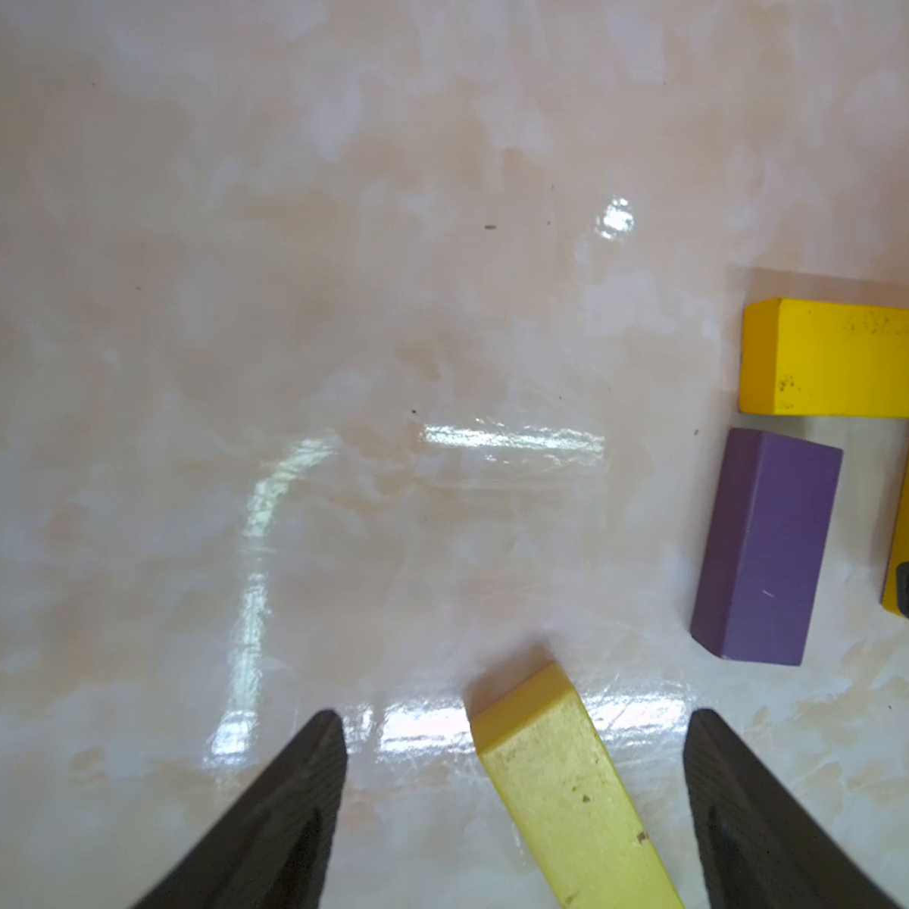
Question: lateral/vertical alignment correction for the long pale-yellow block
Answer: 1.1 centimeters to the right, 4.4 centimeters down

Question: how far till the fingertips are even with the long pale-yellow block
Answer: 1.7 centimeters

